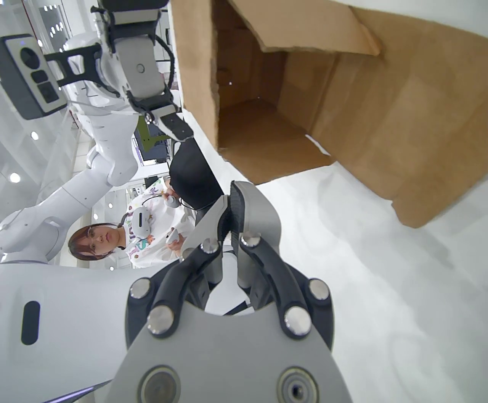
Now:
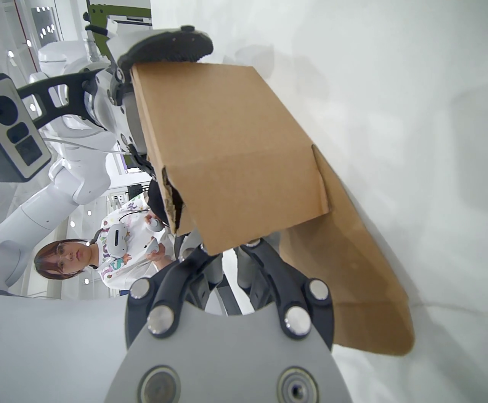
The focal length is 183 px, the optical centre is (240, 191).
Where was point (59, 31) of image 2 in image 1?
[68, 29]
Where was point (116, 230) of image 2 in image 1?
[140, 213]
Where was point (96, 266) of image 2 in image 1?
[123, 247]
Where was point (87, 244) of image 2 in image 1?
[115, 227]
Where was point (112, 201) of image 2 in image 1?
[131, 193]
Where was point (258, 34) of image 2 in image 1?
out of view
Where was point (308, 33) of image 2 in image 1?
out of view
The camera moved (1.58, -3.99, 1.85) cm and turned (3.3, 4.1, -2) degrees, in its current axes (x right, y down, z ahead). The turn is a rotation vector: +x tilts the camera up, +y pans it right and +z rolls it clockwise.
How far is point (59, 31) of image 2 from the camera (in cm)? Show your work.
Match in image 1: (68, 29)
Lens distortion: too large to triangulate
Estimated depth ≈ 380.5 cm
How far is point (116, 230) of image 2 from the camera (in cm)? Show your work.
Match in image 1: (140, 213)
Lens distortion: small
With the camera's turn undone = (140, 213) rotated by (-3.3, -4.1, 2) degrees = (120, 221)
Parallax in y = 221 − 230 = -9 px, too small to triangulate
Estimated depth ≈ 83.6 cm
